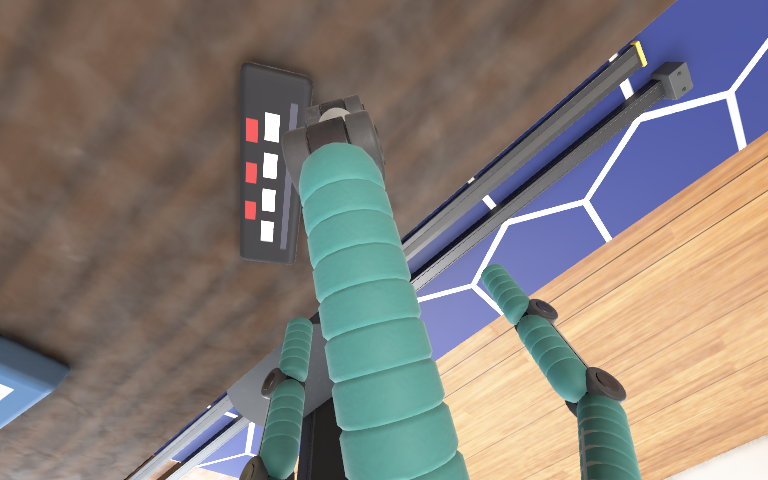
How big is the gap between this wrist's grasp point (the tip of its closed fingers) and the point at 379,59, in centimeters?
16.9

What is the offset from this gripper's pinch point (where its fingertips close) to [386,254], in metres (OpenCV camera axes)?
(0.002, -0.005, -0.129)

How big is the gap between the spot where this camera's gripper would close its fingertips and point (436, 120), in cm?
16.1

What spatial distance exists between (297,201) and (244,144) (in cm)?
6.4

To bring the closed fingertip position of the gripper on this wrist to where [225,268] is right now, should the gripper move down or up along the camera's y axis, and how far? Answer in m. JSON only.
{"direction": "down", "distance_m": 0.023}

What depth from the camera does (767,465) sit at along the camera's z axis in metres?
1.84

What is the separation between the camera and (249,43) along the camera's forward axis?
23.3 centimetres

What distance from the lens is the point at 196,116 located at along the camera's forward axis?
0.25m

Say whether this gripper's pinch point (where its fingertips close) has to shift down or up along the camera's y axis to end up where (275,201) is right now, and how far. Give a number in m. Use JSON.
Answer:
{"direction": "up", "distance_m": 0.043}

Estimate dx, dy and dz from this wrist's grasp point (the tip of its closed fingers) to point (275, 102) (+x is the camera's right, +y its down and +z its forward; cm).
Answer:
(-8.4, -11.5, 6.7)

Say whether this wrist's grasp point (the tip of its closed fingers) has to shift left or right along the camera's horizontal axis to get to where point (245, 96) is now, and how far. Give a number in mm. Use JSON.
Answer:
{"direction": "left", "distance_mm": 105}

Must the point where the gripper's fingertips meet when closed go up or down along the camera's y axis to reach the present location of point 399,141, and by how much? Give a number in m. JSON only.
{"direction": "up", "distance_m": 0.098}

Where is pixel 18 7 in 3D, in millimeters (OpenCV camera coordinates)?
(-245, -156, 208)

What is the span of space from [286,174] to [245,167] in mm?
34

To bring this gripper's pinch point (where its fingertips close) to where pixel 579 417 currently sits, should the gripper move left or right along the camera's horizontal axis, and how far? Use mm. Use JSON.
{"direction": "right", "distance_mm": 74}

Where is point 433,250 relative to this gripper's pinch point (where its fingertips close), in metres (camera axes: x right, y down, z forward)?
(0.142, 0.023, 0.706)

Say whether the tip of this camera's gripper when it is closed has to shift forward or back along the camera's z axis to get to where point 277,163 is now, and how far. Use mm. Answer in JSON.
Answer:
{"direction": "forward", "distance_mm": 91}

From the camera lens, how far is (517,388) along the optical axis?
1317mm

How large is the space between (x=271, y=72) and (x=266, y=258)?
16.9 centimetres

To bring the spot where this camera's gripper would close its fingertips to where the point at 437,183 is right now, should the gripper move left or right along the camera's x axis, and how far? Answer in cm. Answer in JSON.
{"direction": "right", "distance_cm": 5.5}
